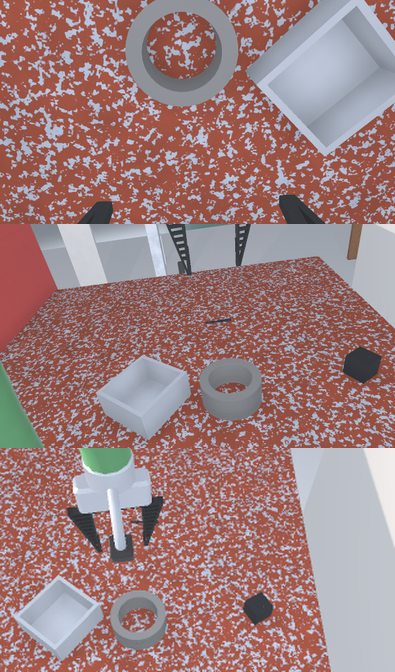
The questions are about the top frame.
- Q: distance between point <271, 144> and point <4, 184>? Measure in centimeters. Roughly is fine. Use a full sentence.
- The real-world distance between point <271, 144> and point <4, 184> is approximately 34 cm.
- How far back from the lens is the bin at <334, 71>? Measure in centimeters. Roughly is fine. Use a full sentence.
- Measured from the camera, the bin at <334, 71> is 35 cm away.
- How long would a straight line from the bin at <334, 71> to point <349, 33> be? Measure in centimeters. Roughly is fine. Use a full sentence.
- The real-world distance between the bin at <334, 71> and point <349, 33> is approximately 4 cm.
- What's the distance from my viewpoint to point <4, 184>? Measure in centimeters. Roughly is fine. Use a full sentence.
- Measured from the camera, point <4, 184> is 39 cm away.
